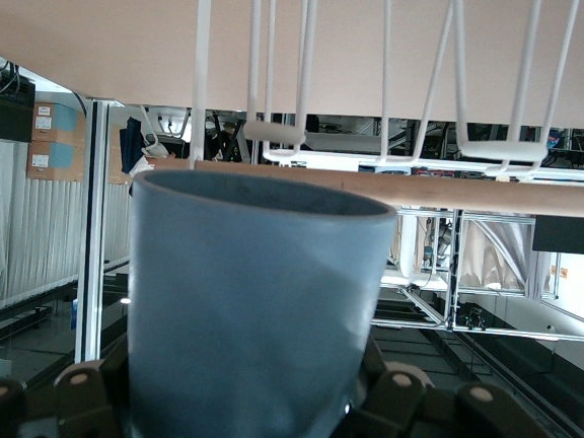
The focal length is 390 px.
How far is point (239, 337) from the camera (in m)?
0.098
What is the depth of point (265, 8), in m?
0.377
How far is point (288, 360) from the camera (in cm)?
10.1
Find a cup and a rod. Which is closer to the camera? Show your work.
Cup: at (251, 307), depth ≈ 9.6 cm
Rod: at (473, 193), depth ≈ 16.7 cm
Compare the depths: 9.6 < 16.7
Closer to the camera: cup
